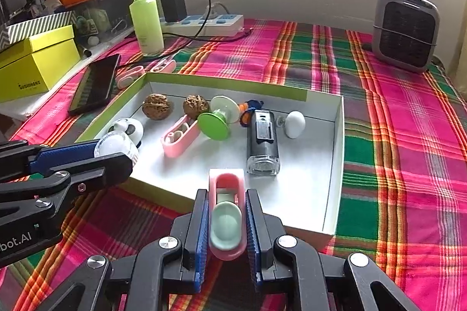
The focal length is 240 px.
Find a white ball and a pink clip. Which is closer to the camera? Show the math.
White ball: at (294, 121), depth ≈ 21.1 cm
Pink clip: at (179, 137), depth ≈ 23.3 cm
Comparison: 21.1 < 23.3
Answer: white ball
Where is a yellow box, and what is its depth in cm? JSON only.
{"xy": [28, 68], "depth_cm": 35.4}
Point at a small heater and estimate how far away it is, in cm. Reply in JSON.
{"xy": [405, 26], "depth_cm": 25.9}
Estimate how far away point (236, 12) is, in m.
0.575
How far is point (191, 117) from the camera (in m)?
0.249
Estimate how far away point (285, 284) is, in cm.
6.5
